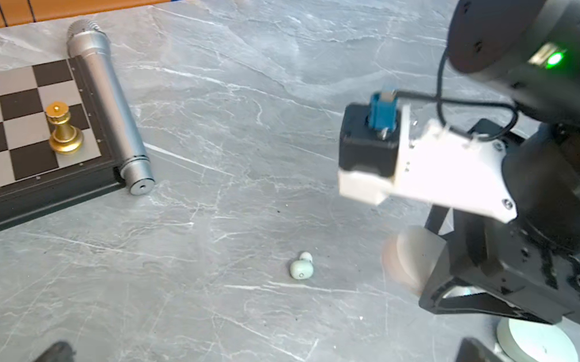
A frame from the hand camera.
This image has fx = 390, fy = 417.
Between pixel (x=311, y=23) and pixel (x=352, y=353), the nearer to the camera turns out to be pixel (x=352, y=353).
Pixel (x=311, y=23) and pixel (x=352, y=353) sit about 47cm from each other.
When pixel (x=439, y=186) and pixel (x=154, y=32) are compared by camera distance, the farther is pixel (x=154, y=32).
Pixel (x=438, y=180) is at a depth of 21cm.
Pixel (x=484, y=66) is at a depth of 14cm.
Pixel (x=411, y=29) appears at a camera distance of 67cm.
